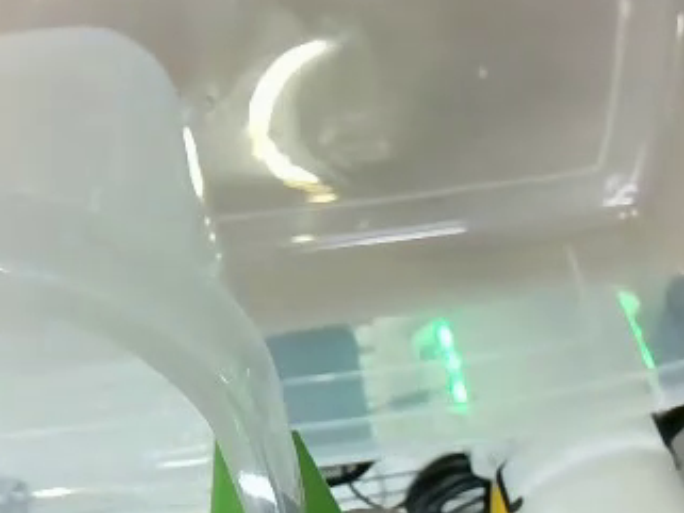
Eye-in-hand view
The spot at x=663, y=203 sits 14.2 in from the camera.
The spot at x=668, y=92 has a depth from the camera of 12.6 in.
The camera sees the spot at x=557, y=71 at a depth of 12.1 in.
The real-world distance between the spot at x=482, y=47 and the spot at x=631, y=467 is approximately 10.2 in.
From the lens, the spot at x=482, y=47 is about 11.6 in away.
